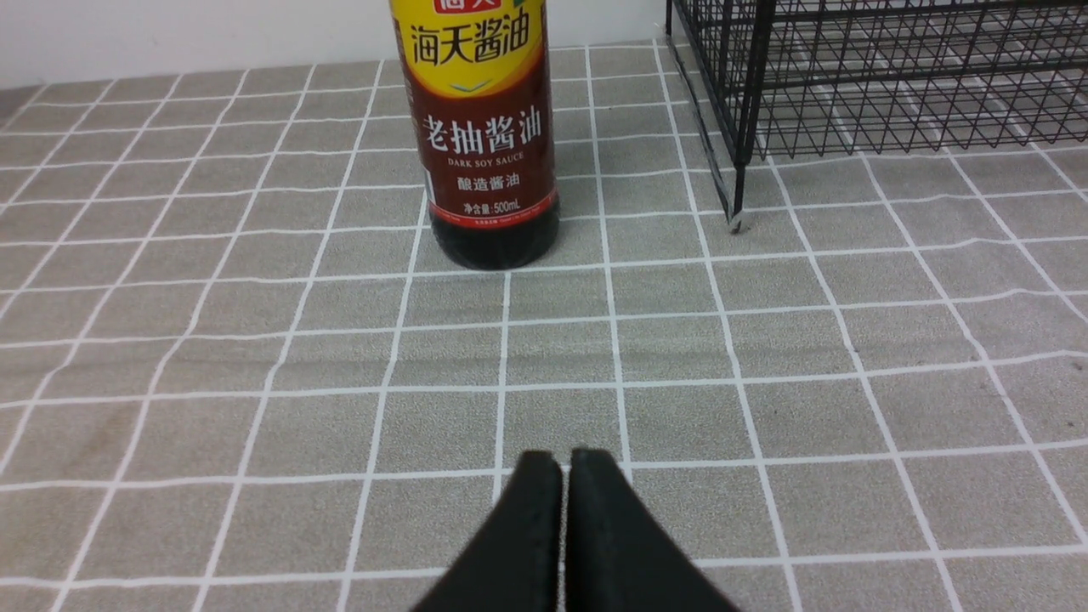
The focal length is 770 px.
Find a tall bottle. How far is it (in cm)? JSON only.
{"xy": [470, 41], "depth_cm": 28.7}
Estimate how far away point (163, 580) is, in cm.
25.6
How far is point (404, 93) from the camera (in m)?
0.515
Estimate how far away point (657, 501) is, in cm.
27.0
